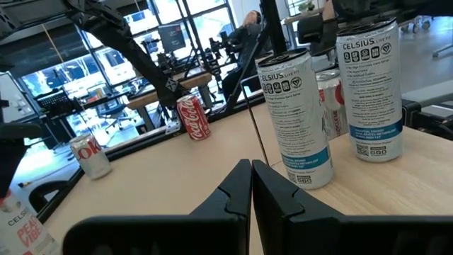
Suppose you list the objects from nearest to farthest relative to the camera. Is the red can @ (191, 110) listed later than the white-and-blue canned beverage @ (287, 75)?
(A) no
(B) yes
(B) yes
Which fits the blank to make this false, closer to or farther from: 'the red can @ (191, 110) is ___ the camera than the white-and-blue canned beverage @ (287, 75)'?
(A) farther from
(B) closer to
(B) closer to
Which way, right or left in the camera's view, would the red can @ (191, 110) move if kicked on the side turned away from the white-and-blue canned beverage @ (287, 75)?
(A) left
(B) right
(B) right
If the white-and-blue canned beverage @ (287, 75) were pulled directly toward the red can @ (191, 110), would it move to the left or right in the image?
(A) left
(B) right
(A) left
